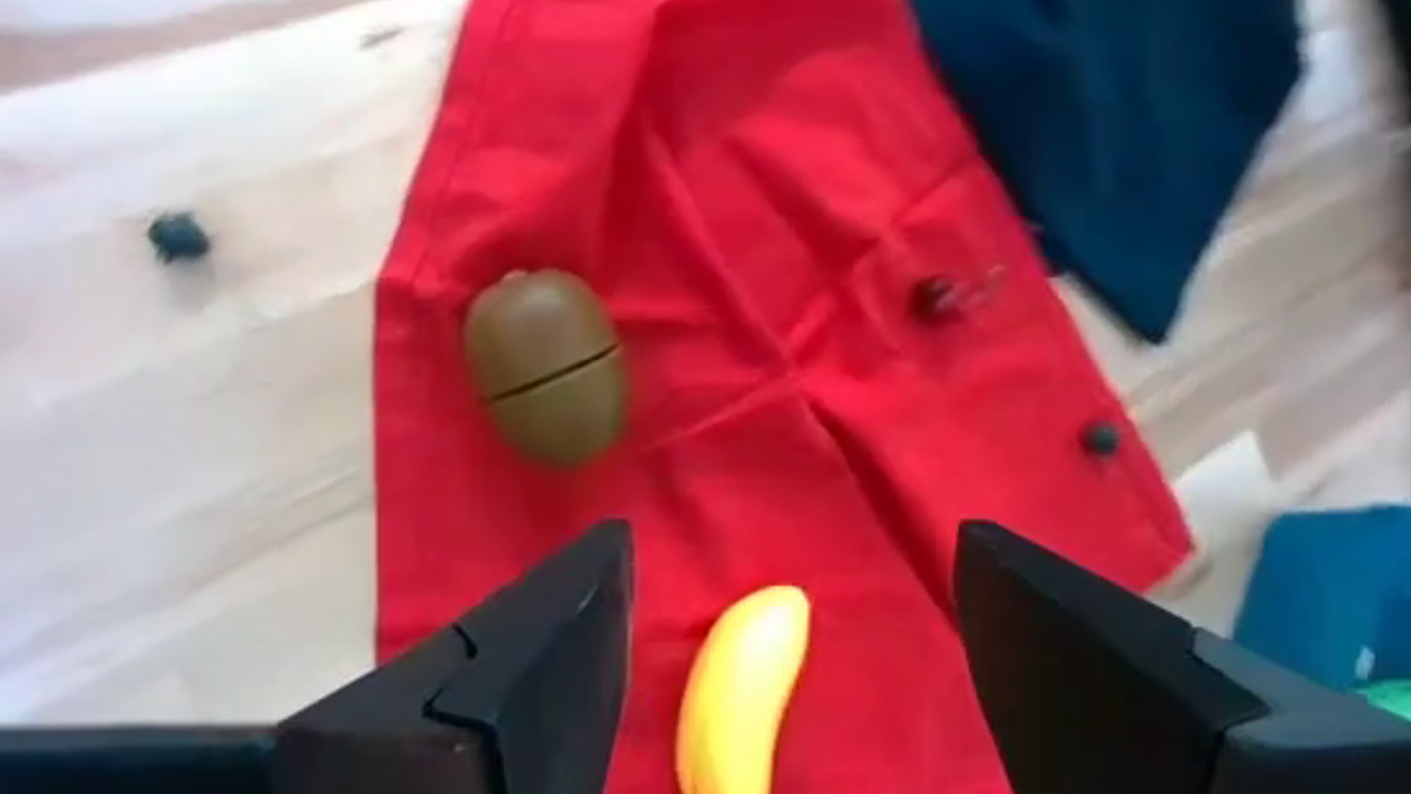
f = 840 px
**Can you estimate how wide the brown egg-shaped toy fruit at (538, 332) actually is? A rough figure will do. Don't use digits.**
Five centimetres.

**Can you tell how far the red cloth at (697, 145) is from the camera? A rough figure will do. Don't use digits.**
Thirty-two centimetres.

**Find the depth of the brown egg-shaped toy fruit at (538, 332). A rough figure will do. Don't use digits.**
Twenty-six centimetres.

